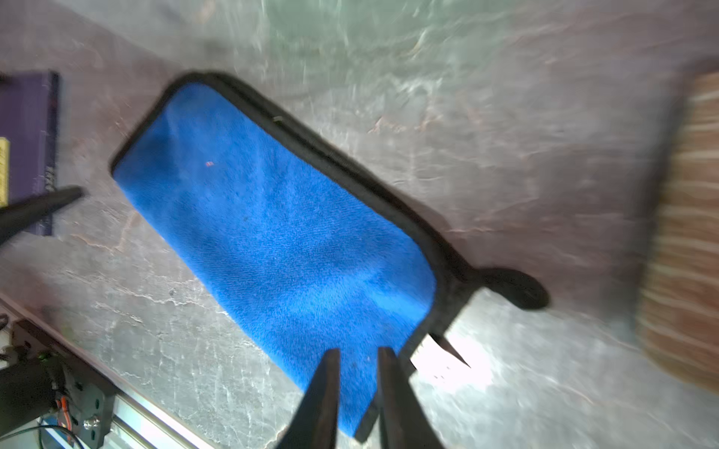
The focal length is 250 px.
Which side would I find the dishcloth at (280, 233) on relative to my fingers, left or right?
left

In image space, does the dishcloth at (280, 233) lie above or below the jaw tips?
above

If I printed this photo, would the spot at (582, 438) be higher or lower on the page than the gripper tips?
lower

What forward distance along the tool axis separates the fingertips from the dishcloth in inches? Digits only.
4.4

